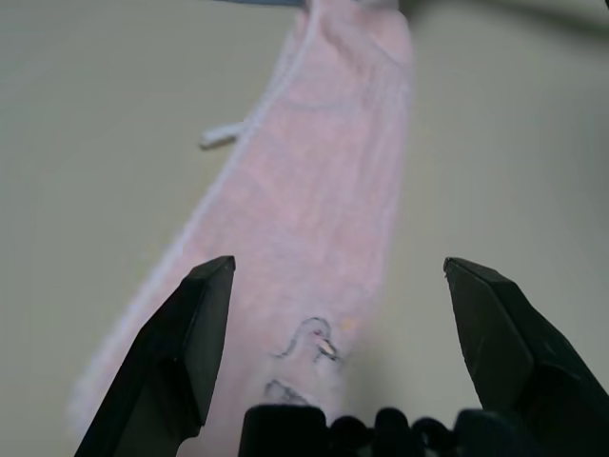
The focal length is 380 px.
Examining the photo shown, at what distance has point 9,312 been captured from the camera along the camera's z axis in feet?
0.66

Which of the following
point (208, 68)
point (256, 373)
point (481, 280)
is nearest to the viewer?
point (481, 280)

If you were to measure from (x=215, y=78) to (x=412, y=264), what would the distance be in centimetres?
24.1

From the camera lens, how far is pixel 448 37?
37.6 centimetres

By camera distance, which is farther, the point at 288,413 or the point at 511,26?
the point at 511,26

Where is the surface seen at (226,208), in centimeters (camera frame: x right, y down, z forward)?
(-4.9, -1.7, 23.3)

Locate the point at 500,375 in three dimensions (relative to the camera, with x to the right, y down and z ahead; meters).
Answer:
(0.045, 0.032, 0.085)

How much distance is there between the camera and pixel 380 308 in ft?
0.68

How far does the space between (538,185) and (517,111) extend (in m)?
0.08

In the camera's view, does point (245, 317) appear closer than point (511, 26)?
Yes

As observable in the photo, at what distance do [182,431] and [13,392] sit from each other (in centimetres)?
15.0

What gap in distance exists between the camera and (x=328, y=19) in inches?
15.61

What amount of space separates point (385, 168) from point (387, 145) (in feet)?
0.08

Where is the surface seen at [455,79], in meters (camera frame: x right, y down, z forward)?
(0.134, -0.140, 0.333)

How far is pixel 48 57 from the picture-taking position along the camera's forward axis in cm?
35.8

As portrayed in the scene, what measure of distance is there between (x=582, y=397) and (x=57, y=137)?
0.34 metres

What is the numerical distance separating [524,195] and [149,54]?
1.153 ft

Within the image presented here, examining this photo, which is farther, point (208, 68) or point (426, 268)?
point (208, 68)

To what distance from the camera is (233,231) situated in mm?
220

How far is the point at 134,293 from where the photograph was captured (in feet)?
0.68

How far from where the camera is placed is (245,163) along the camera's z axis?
254 millimetres

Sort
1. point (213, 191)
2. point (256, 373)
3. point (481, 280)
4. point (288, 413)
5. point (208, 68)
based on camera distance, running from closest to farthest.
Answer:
point (288, 413) < point (481, 280) < point (256, 373) < point (213, 191) < point (208, 68)

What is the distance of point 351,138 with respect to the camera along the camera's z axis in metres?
0.27
